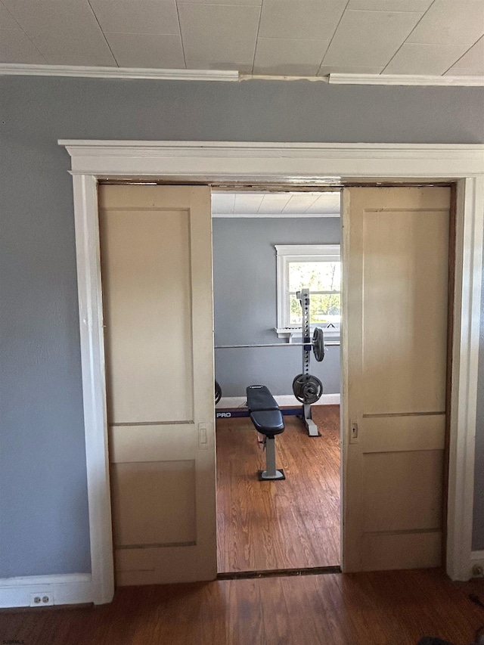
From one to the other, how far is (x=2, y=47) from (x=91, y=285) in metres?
0.98

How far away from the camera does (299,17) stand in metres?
1.34

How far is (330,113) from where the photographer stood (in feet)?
5.79

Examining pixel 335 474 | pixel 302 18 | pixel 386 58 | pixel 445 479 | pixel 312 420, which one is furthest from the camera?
pixel 312 420

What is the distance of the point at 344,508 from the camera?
2.04m

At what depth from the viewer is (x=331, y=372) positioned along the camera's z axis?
504 centimetres

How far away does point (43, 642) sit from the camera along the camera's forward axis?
167 cm

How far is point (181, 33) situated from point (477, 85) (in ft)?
4.51

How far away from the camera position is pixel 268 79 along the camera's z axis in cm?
173

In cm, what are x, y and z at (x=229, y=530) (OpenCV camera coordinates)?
(-8, 136, 251)

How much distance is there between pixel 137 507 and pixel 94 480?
0.94 feet

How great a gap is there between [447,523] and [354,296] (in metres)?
1.29

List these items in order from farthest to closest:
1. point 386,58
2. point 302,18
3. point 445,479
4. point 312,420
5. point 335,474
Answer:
point 312,420
point 335,474
point 445,479
point 386,58
point 302,18

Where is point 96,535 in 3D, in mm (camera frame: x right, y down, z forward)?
(-694, 1016, 1833)

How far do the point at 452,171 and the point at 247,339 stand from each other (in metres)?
3.36

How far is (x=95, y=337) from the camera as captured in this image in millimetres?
1774

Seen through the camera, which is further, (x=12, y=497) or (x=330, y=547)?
(x=330, y=547)

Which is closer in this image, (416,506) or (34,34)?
(34,34)

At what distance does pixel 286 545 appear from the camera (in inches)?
92.1

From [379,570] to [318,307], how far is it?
3309 millimetres

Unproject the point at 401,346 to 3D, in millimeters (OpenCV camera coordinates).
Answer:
(833, 126, 2004)

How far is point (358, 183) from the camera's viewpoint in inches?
75.1

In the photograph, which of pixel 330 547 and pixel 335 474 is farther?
pixel 335 474
